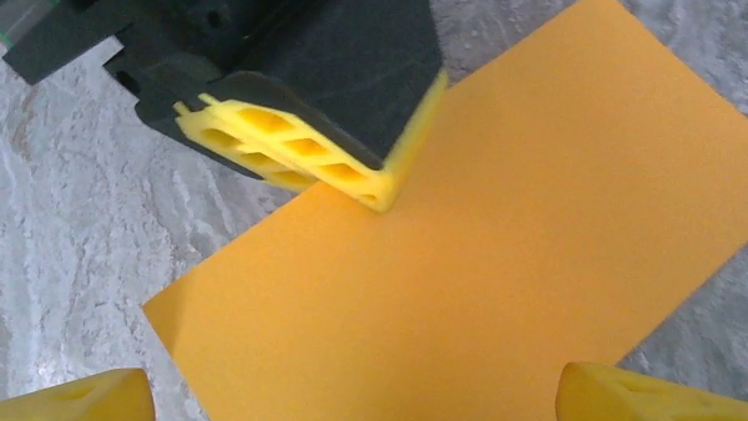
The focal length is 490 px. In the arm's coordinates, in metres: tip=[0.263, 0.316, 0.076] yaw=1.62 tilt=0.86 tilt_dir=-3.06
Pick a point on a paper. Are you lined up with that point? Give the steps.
Paper: pixel (474, 305)
Spot straight below the gripper: (362, 399)
Offset right in the picture ≈ 0.033 m
Offset up in the picture ≈ 0.025 m
Picture right, in the arm's axes = (cos(yaw), sin(yaw)) = (cos(1.62), sin(1.62)) = (-0.049, 0.999)
Picture up, in the arm's axes = (-sin(yaw), cos(yaw)) = (-0.999, -0.049)
Move = offset right · picture right + offset up · picture up = 0.033 · (-0.049, 0.999) + 0.025 · (-0.999, -0.049) = (-0.027, 0.032) m
Goal = tip + move = (0.263, 0.316) + (-0.027, 0.032) = (0.236, 0.348) m
Length of the move = √((-0.027)² + 0.032²) = 0.042 m
Lined up (within 0.02 m)? 0.042 ≥ 0.02, so no
